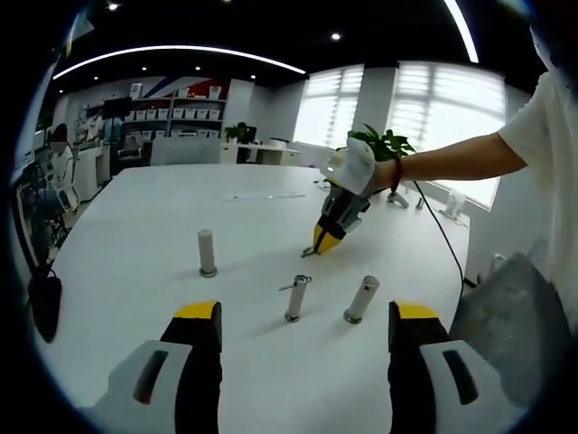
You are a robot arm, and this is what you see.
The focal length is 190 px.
Straight-line distance, pixel (167, 194) to pixel (378, 143) (meters)? Number only.
=> 0.92
Using depth, how far is pixel (198, 105) from pixel (324, 112) (meters)? Number only.
=> 3.31
In terms of distance to the camera, which is greater: pixel (324, 112) or pixel (200, 117)?
=> pixel (200, 117)
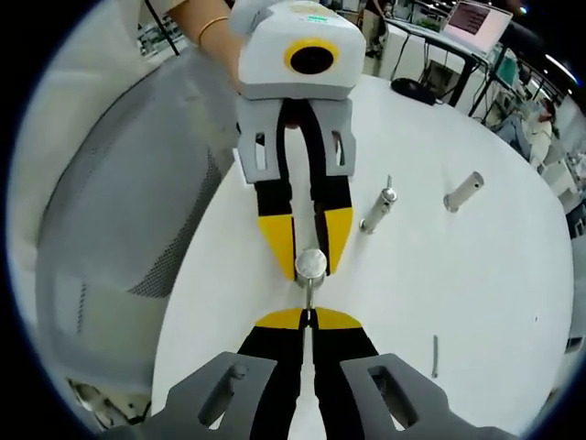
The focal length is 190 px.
Straight-line distance, pixel (291, 322) to pixel (257, 104) (meters)? Number only.
=> 0.12
Using depth, how far is pixel (301, 226) from pixel (392, 168) (meters)? Number only.
=> 0.14
In terms of distance to the camera, which is greater: pixel (392, 168) or pixel (291, 322)?
=> pixel (392, 168)
